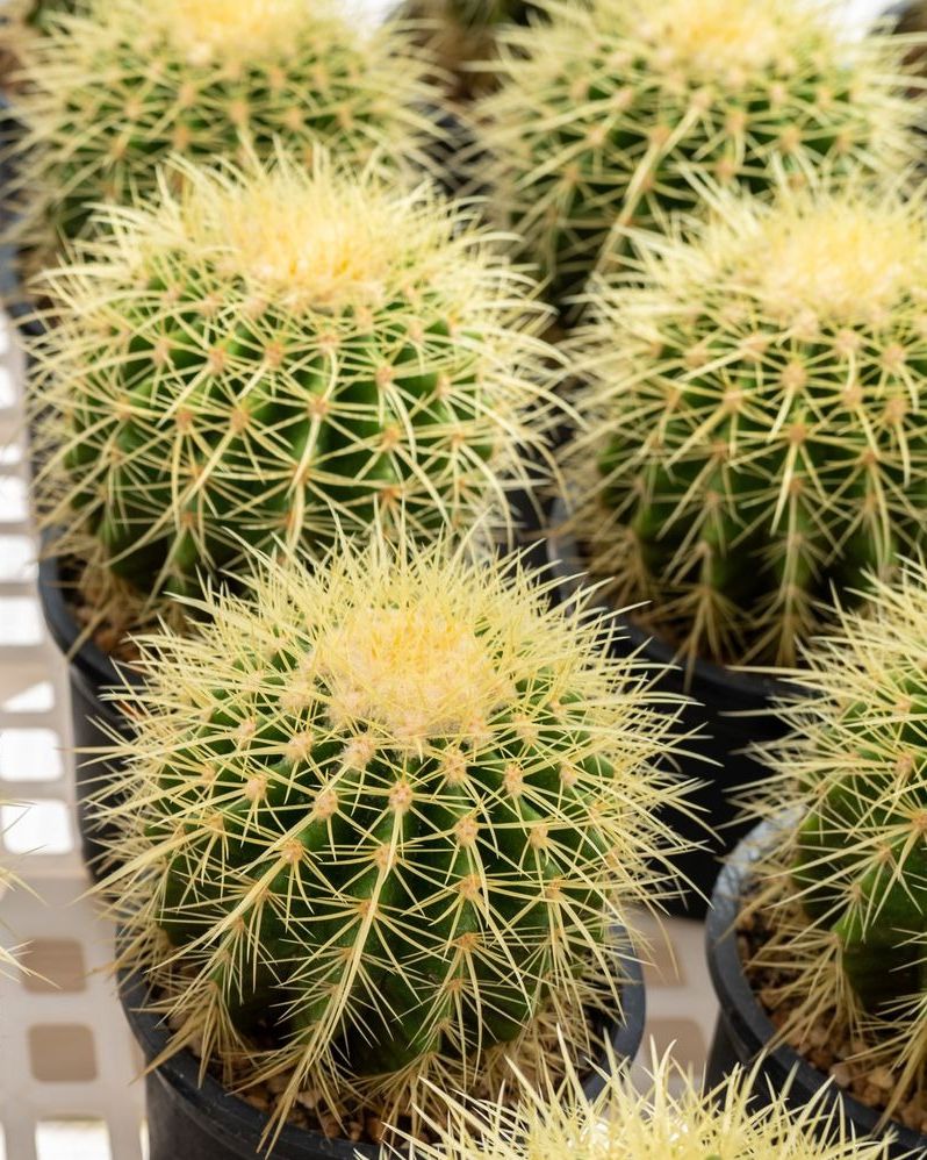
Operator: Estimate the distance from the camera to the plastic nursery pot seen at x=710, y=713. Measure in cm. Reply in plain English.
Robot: I'd estimate 80.8 cm.
